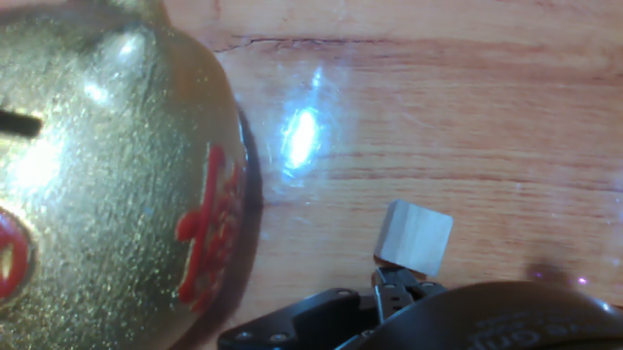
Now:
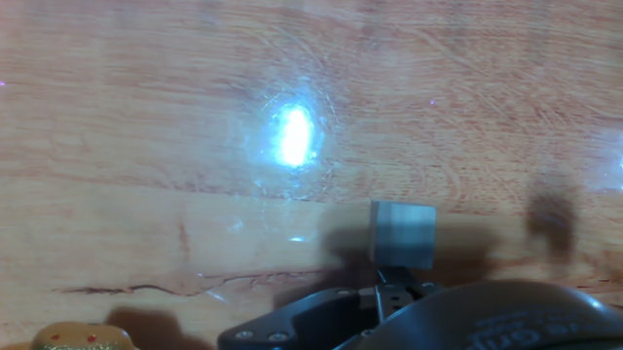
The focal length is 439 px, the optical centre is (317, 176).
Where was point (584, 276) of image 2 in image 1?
[600, 69]
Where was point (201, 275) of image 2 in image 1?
[230, 33]
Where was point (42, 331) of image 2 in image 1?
out of view
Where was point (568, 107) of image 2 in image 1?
out of view
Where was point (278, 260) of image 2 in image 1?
[305, 26]
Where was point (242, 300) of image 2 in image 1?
[267, 61]
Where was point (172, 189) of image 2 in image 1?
out of view
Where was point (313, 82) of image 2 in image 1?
out of view
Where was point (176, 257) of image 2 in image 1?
[208, 14]
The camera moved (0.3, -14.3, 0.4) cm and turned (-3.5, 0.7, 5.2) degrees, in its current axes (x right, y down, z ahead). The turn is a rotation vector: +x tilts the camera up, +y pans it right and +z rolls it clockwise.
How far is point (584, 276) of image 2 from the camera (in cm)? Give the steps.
Match in image 1: (600, 69)
Lens distortion: small
Corrected for the turn = (600, 69) rotated by (3.5, -0.7, -5.2) degrees = (586, 16)
Disparity in y = 16 - 276 = -260 px
Pixels from centre = 16 - 176 = -160 px
Depth = (focal length * move down - pixels from centre * move ahead) / disparity = (439 * (-14.3) - (-160) * 0.4) / (-260) = (-6277.7 - (-64)) / (-260) = -6213.7 / (-260) = 23.9 cm
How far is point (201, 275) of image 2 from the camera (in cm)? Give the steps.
Match in image 1: (230, 33)
Lens distortion: small
Corrected for the turn = (230, 33) rotated by (3.5, -0.7, -5.2) degrees = (208, 11)
Disparity in y = 11 - 275 = -264 px
Pixels from centre = 11 - 176 = -165 px
Depth = (focal length * move down - pixels from centre * move ahead) / disparity = (439 * (-14.3) - (-165) * 0.4) / (-264) = (-6277.7 - (-66)) / (-264) = -6211.7 / (-264) = 23.5 cm
